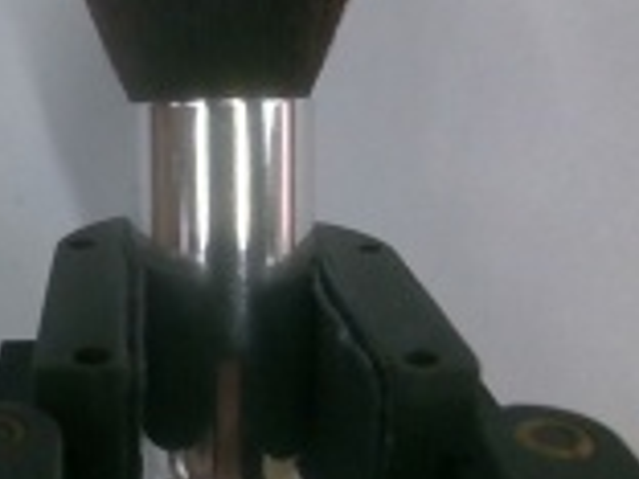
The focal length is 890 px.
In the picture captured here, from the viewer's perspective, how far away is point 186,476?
0.087m

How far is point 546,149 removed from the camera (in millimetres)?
140

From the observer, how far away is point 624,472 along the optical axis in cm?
7.0

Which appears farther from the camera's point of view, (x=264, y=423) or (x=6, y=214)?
(x=6, y=214)

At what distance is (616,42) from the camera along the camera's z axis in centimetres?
14.2

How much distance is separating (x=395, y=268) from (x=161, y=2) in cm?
3.5

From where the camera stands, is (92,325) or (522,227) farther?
(522,227)

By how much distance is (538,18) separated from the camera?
140mm

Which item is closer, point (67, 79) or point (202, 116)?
point (202, 116)

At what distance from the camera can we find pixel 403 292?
0.284 ft

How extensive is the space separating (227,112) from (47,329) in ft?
0.086

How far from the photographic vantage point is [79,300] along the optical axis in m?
0.079

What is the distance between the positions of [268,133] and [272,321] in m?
0.018

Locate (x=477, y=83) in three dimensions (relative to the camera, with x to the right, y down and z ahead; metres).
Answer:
(0.022, -0.023, 0.138)

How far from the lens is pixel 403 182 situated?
0.136 m

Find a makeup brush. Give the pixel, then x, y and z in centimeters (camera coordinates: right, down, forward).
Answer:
(219,79), at (-1.0, -1.5, 8.3)

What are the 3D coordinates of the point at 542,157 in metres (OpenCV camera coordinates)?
(0.032, -0.012, 0.140)
